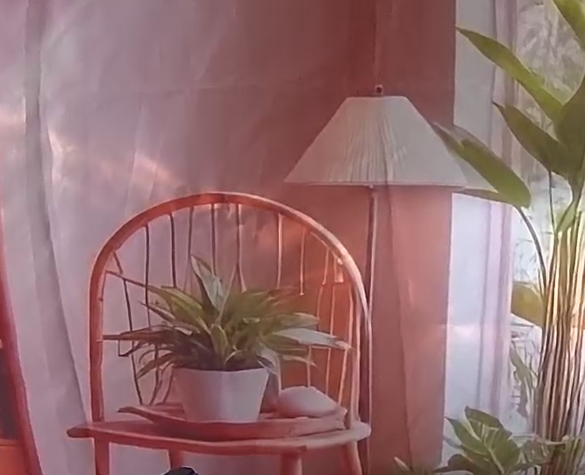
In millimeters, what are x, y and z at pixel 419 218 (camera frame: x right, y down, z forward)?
(172, -27, 887)

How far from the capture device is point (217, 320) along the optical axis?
0.925m

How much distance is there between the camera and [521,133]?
0.858 metres

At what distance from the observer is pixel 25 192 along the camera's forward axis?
35.60 inches

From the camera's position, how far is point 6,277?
92.6 centimetres

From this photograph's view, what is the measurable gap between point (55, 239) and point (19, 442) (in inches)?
13.27

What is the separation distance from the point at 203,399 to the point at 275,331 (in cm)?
15.3

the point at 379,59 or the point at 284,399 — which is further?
the point at 284,399

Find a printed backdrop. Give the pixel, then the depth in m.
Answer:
(268,121), 0.874 m

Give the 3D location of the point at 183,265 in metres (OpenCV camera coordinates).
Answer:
(-0.153, 0.036, 0.913)

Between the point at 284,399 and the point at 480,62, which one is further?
the point at 284,399

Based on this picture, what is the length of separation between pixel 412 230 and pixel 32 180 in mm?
550

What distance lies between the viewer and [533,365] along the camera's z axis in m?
0.910

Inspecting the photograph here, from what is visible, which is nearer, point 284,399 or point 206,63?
point 206,63

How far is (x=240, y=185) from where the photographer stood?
2.920ft

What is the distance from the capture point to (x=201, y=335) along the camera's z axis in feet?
3.052

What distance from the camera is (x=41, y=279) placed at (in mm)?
925

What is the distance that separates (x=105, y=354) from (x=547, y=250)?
662 mm
